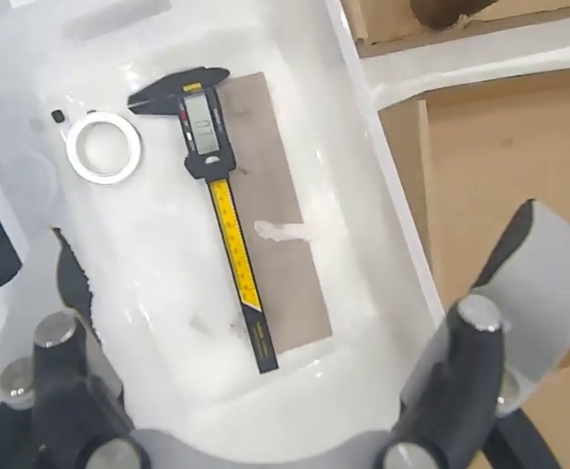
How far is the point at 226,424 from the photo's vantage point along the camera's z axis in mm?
327

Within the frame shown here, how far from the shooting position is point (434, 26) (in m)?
0.29

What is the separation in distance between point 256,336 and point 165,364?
7.4 cm

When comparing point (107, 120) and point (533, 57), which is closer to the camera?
point (107, 120)

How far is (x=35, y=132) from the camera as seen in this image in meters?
0.26

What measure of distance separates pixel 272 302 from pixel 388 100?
183mm

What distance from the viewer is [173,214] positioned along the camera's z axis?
0.947 ft

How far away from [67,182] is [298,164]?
16.8cm

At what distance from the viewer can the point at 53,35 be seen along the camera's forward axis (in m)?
0.20

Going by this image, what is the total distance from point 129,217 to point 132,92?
90 millimetres

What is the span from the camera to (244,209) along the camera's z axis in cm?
29.7

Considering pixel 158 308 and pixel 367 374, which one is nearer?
pixel 158 308

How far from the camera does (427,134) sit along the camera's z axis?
246mm

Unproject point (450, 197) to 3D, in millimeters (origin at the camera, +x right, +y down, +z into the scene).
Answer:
(137, -31, 327)

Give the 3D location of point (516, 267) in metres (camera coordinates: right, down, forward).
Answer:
(0.051, 0.007, 0.088)

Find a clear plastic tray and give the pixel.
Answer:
[339,61]

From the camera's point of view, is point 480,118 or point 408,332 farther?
point 480,118

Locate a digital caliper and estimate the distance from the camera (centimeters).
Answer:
[223, 201], 28.5 centimeters

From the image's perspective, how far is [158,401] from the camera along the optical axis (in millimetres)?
312

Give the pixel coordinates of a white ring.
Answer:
[104, 148]
